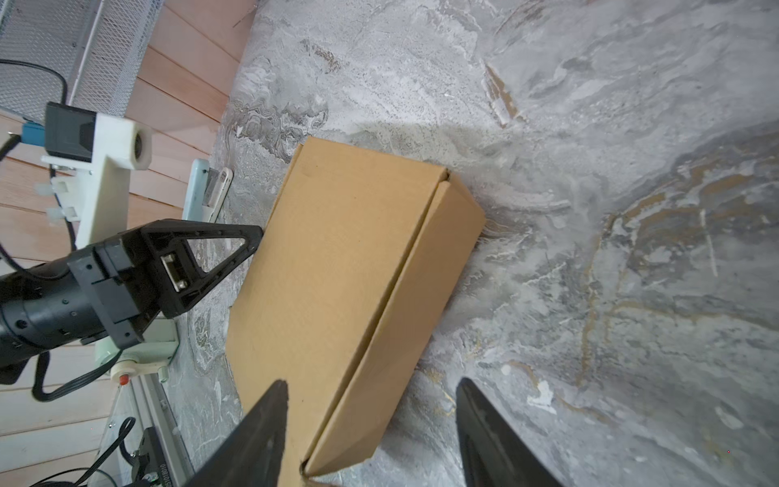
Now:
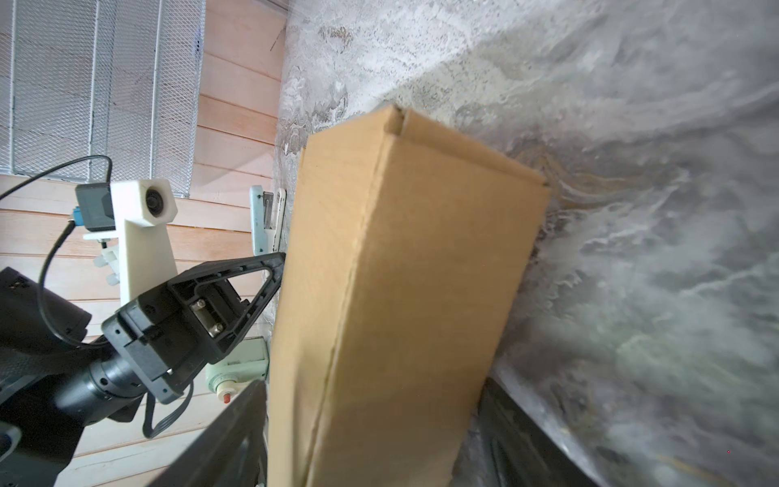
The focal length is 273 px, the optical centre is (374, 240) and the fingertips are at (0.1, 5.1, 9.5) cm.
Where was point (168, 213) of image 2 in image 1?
[144, 161]
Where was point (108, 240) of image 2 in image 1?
[63, 169]
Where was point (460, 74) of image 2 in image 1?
[429, 137]
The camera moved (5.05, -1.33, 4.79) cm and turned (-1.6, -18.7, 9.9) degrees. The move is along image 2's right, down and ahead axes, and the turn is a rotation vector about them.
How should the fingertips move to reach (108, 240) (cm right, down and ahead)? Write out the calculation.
Same point in image 1: (63, 169)
Lens distortion: small
Without the rotation = (63, 169) rotated by (1.6, 18.7, -9.9) degrees = (210, 214)
Shift in x = 210 - 108 = 102 px
Pixels from centre = 210 - 374 = -164 px
Depth = (focal length × move right - pixels from centre × move ahead) / shift = (273 × 5.05 - (-164) × 4.79) / 102 = (1378.65 - (-785.56)) / 102 = 2164.21 / 102 = 21.2 cm
Right of the camera = (x - centre x) × depth / focal length = (108 - 374) × 21.2 / 273 = -20.7 cm
Down from the camera = (y - centre y) × depth / focal length = (240 - 240) × 21.2 / 273 = 0.0 cm
From the fingertips = (right, down, depth) - fingertips = (-20.7, 0.0, 21.2) - (0.1, 5.1, 9.5) = (-20.8, -5.1, 11.7) cm
Between the fingers? no
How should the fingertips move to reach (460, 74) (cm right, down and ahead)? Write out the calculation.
Same point in image 1: (429, 137)
Lens distortion: small
Without the rotation = (429, 137) rotated by (1.6, 18.7, -9.9) degrees = (510, 98)
Shift in x = 510 - 460 = 50 px
Pixels from centre = 510 - 374 = 136 px
Depth = (focal length × move right - pixels from centre × move ahead) / shift = (273 × 5.05 - 136 × 4.79) / 50 = (1378.65 - 651.44) / 50 = 727.21 / 50 = 14.5 cm
Right of the camera ≈ 4.7 cm
Down from the camera ≈ -8.2 cm
From the fingertips = (right, down, depth) - fingertips = (4.7, -8.2, 14.5) - (0.1, 5.1, 9.5) = (4.6, -13.3, 5.0) cm
Between the fingers? no
